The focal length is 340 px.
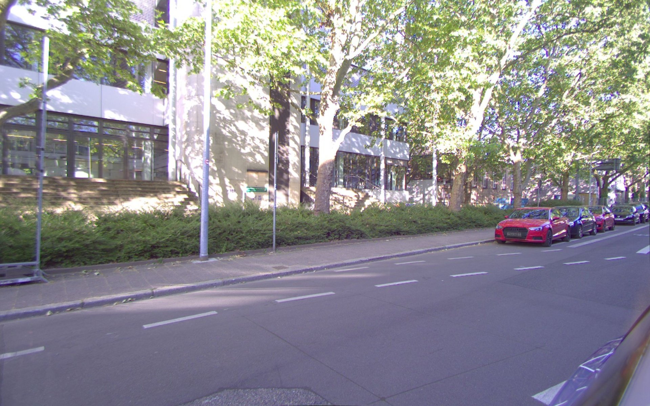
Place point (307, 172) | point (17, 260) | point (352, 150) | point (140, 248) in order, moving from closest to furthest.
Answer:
point (17, 260)
point (140, 248)
point (307, 172)
point (352, 150)

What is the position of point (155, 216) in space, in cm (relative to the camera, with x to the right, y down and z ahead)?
(-424, 43, 865)

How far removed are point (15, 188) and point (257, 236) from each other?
942 centimetres

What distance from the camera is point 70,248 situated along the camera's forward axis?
21.5 feet

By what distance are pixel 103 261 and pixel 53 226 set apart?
1.25 meters

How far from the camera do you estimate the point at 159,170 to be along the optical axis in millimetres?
21519

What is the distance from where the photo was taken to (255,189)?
59.2ft

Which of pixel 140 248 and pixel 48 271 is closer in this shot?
pixel 48 271

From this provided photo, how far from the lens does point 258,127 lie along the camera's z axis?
1811cm

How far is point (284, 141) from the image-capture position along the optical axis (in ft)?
63.1

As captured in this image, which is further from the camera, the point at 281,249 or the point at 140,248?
the point at 281,249

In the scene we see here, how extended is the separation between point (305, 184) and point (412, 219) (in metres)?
8.58

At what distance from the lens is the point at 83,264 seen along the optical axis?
21.9ft

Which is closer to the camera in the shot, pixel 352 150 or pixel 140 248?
pixel 140 248

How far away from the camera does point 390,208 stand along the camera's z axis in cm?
1534

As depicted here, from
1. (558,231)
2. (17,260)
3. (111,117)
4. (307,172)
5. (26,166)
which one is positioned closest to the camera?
(17,260)

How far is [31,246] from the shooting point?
20.7ft

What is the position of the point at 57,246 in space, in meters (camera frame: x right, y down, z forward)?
(-5.03, 0.88, 6.43)

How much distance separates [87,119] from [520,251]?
2408 cm

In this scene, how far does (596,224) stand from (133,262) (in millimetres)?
19735

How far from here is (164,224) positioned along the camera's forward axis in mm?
8579

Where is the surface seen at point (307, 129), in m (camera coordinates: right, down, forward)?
(-0.84, -4.28, 21.47)

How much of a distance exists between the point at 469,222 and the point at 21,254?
1651 cm
